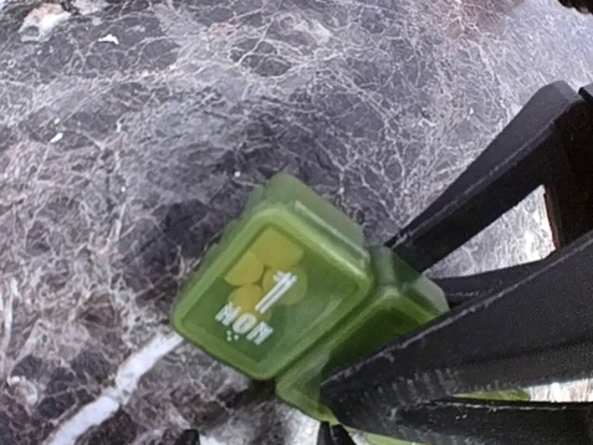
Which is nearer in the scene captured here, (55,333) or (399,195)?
(55,333)

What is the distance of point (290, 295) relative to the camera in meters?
0.085

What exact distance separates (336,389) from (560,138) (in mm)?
74

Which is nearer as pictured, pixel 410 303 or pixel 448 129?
pixel 410 303

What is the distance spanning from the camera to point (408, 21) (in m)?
0.167

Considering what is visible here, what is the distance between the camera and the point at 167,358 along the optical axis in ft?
0.318

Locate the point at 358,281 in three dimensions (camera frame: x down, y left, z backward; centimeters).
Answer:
(1.2, -1.2, -8.3)

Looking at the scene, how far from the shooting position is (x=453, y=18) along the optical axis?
18.4cm

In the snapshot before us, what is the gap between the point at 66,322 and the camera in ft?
0.291

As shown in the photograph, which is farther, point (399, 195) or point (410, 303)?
point (399, 195)

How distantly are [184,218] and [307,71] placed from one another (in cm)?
6.6

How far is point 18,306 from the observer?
0.084 metres

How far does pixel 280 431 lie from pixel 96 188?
7.9cm

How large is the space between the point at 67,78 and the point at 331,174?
82 mm

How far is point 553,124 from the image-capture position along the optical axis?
3.23 inches

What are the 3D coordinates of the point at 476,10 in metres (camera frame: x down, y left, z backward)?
(-0.113, -0.100, -0.198)

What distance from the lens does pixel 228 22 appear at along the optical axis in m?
0.128

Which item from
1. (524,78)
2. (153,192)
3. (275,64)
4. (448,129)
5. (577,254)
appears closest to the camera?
(577,254)

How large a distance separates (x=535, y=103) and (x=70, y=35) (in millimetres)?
128

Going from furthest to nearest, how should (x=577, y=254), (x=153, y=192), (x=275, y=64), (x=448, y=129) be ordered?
1. (x=448, y=129)
2. (x=275, y=64)
3. (x=153, y=192)
4. (x=577, y=254)

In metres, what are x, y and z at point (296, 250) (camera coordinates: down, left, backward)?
(0.005, 0.000, -0.081)

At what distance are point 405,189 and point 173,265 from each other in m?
0.080

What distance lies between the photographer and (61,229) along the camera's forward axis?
93 mm
